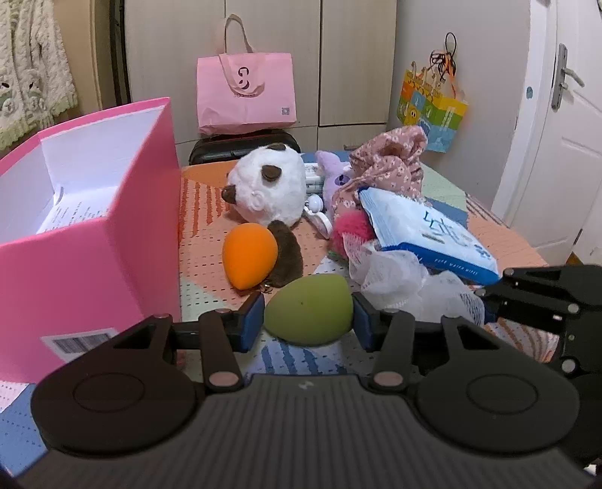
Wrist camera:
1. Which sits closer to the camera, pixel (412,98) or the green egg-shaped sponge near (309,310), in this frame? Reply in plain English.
Of the two, pixel (412,98) and the green egg-shaped sponge near (309,310), the one nearest the camera is the green egg-shaped sponge near (309,310).
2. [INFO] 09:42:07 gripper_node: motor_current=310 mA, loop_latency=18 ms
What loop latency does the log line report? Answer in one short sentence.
The log line reports a loop latency of 18 ms.
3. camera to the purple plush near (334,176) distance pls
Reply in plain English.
The purple plush near (334,176) has a depth from the camera of 27.1 centimeters.
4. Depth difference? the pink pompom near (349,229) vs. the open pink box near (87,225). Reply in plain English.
The depth of the pink pompom near (349,229) minus the depth of the open pink box near (87,225) comes out to 13.3 centimeters.
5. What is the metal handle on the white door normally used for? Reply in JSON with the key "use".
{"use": "opening and closing the door"}
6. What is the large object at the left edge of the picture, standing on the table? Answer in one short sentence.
It is an open pink box with a white inside.
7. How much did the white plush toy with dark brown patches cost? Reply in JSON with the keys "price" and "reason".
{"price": null, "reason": "The photo can't show what the toy cost."}
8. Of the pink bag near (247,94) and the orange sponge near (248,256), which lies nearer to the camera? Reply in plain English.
In the depth comparison of the pink bag near (247,94) and the orange sponge near (248,256), the closer one is the orange sponge.
